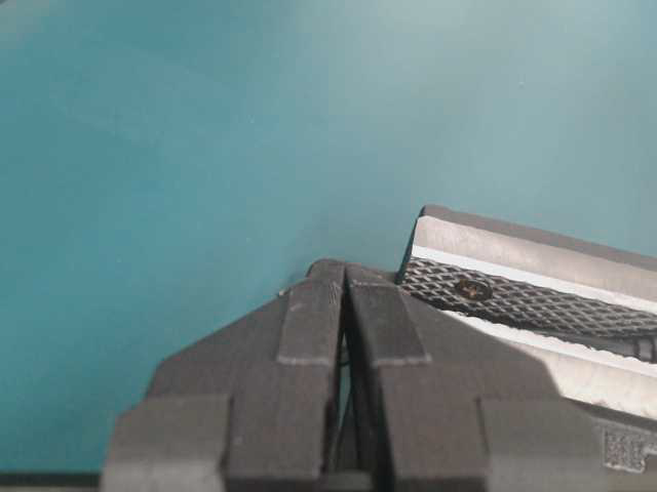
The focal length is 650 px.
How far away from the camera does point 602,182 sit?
0.967ft

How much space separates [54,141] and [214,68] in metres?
0.08

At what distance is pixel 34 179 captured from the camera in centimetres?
25.7

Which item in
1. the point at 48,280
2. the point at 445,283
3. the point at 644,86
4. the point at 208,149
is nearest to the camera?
the point at 445,283

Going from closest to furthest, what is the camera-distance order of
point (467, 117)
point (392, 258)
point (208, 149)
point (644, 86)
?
point (392, 258) < point (208, 149) < point (467, 117) < point (644, 86)

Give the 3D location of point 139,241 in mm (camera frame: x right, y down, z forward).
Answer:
(-67, 0, 246)

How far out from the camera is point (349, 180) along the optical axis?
0.28m

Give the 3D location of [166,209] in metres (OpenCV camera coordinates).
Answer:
(-0.059, -0.013, 0.256)

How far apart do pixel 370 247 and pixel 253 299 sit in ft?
0.17

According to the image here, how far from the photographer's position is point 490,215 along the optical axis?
0.903 ft

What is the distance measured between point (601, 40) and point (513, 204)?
0.468ft

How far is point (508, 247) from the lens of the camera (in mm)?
200

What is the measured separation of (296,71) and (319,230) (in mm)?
95

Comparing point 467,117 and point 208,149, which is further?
point 467,117

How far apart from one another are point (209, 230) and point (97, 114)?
3.12 inches

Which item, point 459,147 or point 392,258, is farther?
point 459,147

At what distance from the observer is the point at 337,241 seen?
0.26 metres

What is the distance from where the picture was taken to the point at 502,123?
0.31 m

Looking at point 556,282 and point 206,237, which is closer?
point 556,282

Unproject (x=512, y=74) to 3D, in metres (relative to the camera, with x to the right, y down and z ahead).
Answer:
(0.100, -0.086, 0.332)

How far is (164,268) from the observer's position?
0.24 metres

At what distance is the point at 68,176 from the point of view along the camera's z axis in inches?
10.23

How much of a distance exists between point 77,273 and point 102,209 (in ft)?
0.10
